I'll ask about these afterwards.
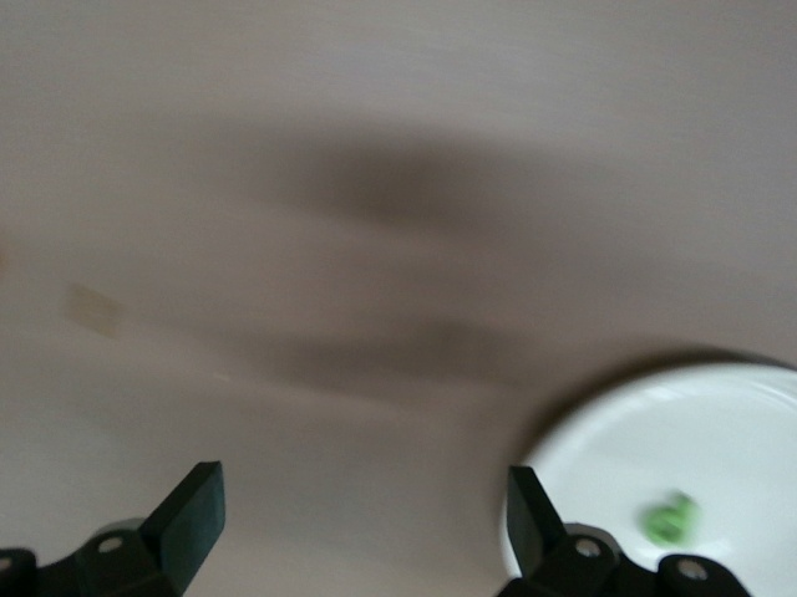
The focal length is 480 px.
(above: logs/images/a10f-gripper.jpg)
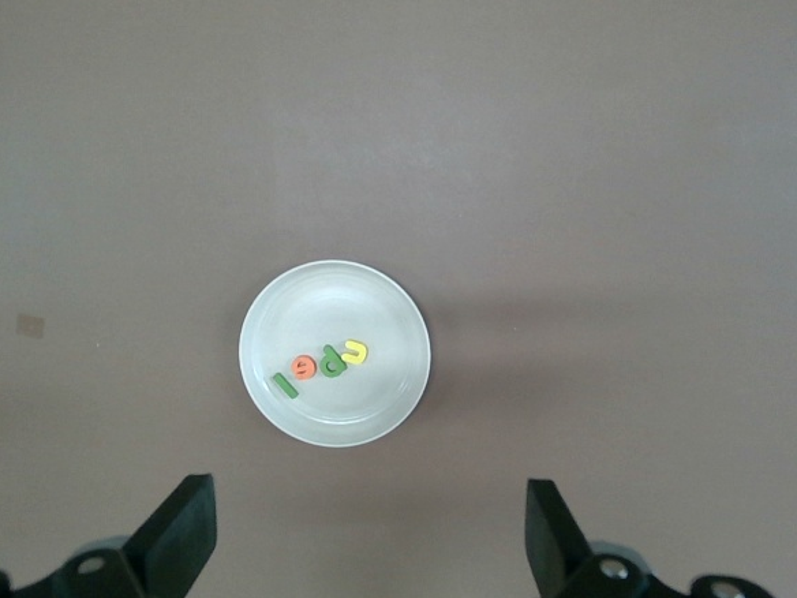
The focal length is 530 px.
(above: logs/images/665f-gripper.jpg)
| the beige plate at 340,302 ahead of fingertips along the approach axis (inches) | 16 |
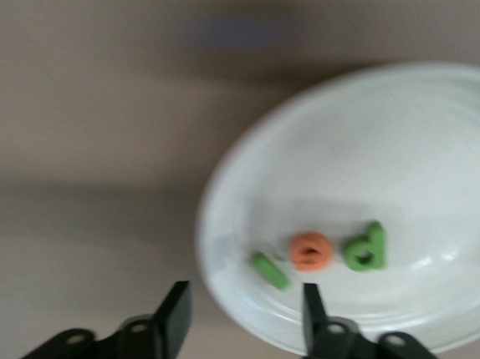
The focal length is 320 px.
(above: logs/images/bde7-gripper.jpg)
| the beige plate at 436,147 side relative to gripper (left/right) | right |
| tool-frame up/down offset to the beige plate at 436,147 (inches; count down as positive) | -3 |
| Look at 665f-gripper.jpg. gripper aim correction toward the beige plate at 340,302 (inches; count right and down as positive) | -2, 0 |
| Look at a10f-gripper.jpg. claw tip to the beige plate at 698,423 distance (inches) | 7 |
